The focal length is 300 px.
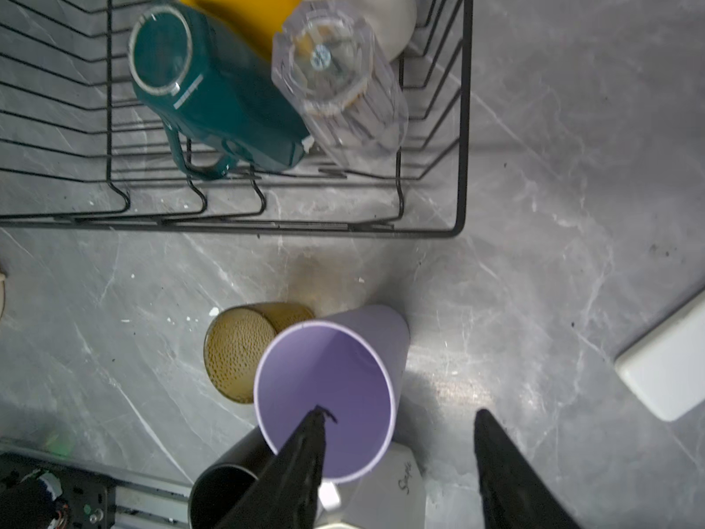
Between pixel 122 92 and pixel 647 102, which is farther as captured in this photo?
pixel 122 92

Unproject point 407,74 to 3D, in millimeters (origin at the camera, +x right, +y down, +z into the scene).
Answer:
(54, -170, 273)

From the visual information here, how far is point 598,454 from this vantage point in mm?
229

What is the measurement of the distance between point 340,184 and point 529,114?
7.21 inches

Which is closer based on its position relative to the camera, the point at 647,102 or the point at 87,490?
the point at 647,102

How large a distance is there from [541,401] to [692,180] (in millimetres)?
210

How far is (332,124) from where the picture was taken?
195 millimetres

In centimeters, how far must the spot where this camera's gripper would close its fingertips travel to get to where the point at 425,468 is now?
24.0

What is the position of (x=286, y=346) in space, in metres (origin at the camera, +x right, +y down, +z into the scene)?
(-0.039, 0.048, 0.195)

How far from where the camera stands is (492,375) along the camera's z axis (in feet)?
0.846

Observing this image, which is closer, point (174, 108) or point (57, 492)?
point (174, 108)

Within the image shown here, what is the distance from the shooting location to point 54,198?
0.439 meters

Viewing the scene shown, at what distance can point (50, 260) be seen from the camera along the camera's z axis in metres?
0.446

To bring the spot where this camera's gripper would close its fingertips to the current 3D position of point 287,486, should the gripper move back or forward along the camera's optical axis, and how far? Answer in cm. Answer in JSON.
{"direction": "back", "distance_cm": 2.8}

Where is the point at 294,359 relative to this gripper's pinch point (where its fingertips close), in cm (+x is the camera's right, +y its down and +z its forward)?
(-5.0, 1.2, 11.5)

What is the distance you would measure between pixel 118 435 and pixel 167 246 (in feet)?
0.755

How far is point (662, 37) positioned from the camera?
0.199 metres

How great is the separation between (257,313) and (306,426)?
173 millimetres

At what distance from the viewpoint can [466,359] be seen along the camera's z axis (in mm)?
265

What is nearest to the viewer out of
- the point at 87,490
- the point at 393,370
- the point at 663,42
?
the point at 393,370

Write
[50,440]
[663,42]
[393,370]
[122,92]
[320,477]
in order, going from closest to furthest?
[320,477]
[393,370]
[663,42]
[122,92]
[50,440]

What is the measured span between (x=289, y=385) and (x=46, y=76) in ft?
1.666

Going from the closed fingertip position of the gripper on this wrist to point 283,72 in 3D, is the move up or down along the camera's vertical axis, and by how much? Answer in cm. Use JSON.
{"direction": "up", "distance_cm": 15.9}

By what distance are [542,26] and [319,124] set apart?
0.216m

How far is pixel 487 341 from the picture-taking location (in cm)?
25.8

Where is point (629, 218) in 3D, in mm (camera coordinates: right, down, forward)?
(229, -36, 213)

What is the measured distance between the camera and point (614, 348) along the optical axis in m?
0.221
